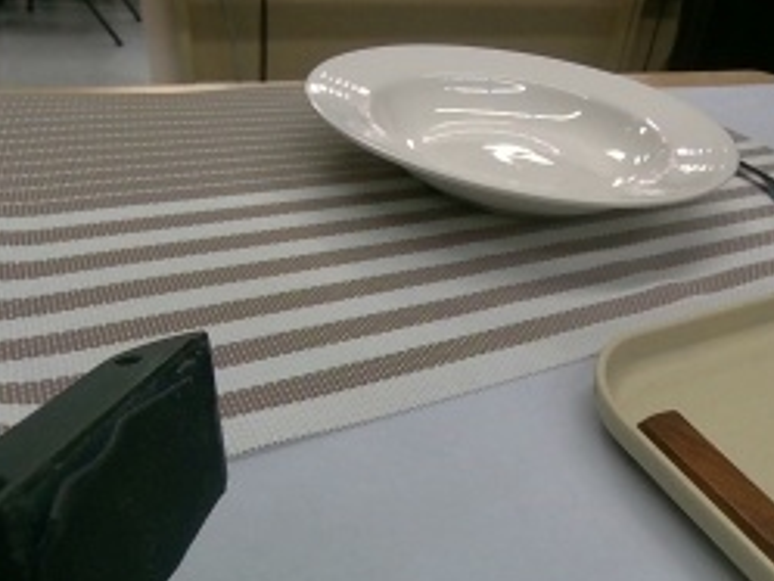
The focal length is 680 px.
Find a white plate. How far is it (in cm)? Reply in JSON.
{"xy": [539, 135], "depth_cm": 38.9}
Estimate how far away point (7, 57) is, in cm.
238.6
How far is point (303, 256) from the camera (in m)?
0.260
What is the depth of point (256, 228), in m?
0.272
